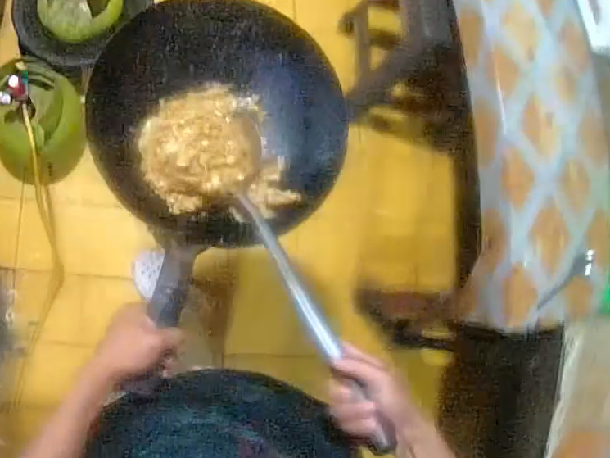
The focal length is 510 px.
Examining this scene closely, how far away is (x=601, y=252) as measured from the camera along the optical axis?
0.847 metres

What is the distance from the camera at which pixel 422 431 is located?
46.9cm

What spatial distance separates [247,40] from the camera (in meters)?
0.700

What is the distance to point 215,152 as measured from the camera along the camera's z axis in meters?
0.661

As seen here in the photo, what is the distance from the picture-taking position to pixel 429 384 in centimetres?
138.1

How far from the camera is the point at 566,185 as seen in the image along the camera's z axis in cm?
83.6

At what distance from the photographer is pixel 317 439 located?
0.446 metres

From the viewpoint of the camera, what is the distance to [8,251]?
3.839ft

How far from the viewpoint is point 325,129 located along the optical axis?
68.6cm

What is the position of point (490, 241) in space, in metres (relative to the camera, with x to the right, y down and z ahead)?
(0.338, 0.029, 0.864)
